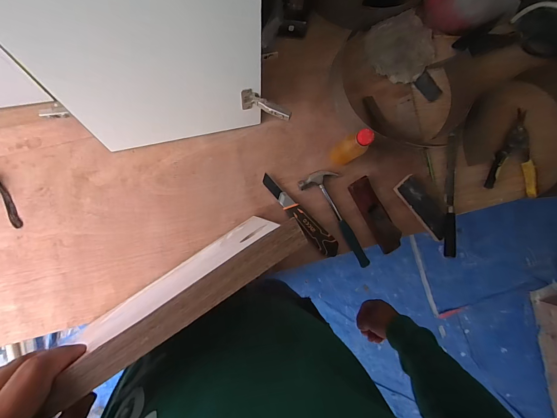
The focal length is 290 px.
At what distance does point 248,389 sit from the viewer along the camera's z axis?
241mm

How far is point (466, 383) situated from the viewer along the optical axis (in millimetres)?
427

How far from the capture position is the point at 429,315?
1.327 meters

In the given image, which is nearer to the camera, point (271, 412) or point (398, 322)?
point (271, 412)

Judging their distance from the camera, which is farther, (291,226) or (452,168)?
(452,168)

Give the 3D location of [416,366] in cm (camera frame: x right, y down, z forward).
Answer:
(22.7, 25.9, 47.8)

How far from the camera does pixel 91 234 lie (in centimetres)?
64.0

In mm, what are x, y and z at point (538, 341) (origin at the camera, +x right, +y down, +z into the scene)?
(1216, 618, 1357)

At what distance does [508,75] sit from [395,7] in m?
0.332

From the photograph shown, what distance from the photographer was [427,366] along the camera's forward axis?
1.534 feet

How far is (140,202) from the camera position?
654mm

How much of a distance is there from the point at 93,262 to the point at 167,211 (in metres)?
0.191

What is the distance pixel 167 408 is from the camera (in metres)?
0.227

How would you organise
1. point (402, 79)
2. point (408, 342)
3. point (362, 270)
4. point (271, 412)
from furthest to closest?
point (362, 270) → point (402, 79) → point (408, 342) → point (271, 412)

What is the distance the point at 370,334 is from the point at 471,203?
44.3 cm

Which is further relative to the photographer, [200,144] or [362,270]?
[362,270]

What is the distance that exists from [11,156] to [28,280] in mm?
266

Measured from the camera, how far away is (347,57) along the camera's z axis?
2.427ft

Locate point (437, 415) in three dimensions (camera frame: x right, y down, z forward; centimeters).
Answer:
(22.7, 29.5, 41.5)

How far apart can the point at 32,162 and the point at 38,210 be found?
0.346 ft

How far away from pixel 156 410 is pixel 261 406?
0.270 ft

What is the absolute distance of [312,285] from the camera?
130.0 centimetres

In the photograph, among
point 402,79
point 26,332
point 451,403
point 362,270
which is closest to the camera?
point 451,403
